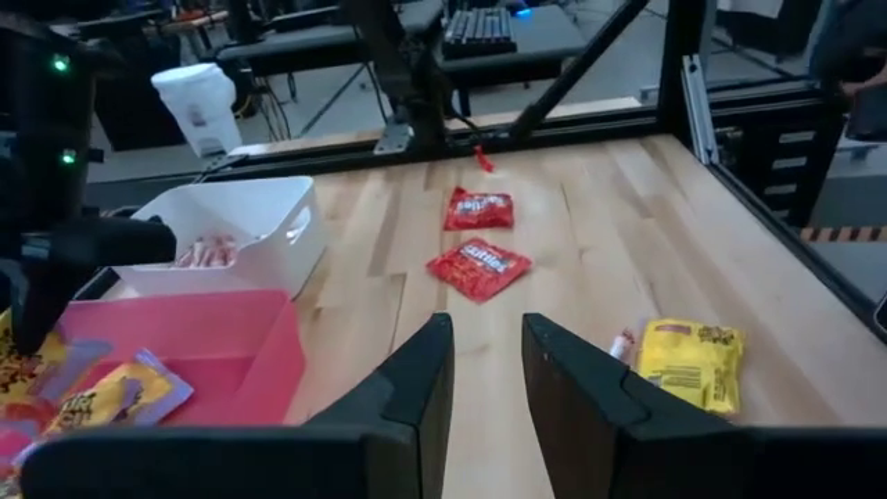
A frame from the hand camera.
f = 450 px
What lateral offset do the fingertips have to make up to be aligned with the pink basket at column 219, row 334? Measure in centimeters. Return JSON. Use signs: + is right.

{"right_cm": -20.9}

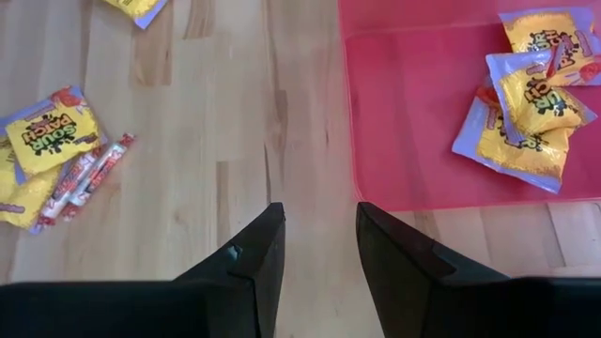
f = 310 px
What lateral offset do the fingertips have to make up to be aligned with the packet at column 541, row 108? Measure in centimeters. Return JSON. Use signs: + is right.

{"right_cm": 17.5}

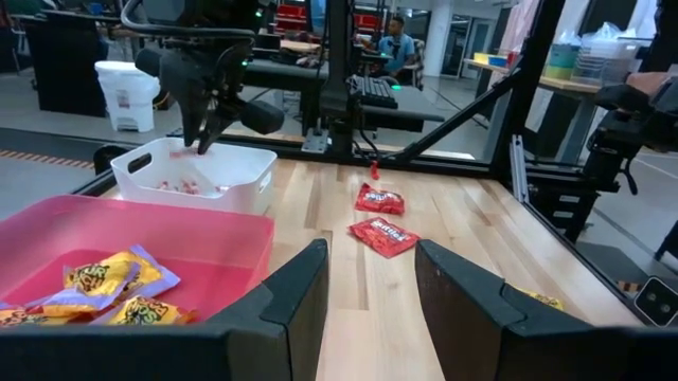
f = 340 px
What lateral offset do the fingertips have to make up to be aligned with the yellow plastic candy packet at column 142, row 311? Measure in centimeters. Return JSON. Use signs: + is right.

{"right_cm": -17.8}

